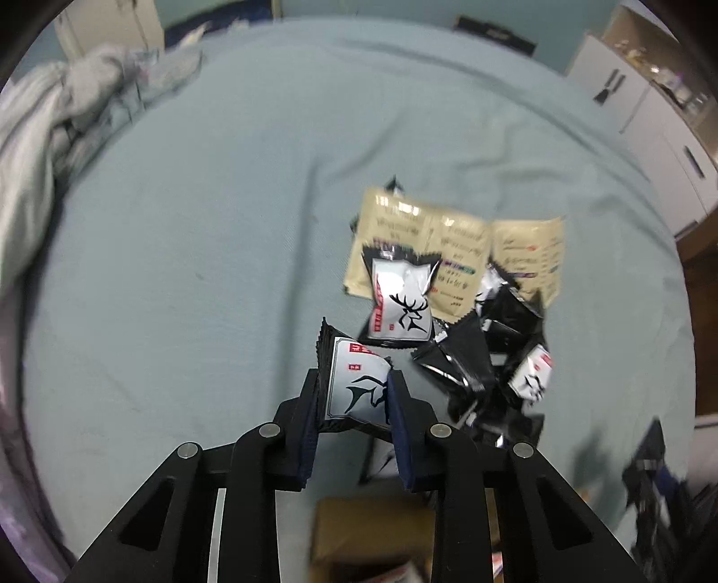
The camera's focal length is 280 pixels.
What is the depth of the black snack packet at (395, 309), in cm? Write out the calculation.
Actual span ≈ 6.6 cm
Edges: (391, 347), (402, 246)
Span in the image = √((402 - 391)² + (347 - 246)²) = 102 px
Depth = focal length × actual span / span in the image = 280 × 6.6 / 102 = 18.1 cm
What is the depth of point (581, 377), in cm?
18.6
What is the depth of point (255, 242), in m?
0.206
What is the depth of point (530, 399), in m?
0.157
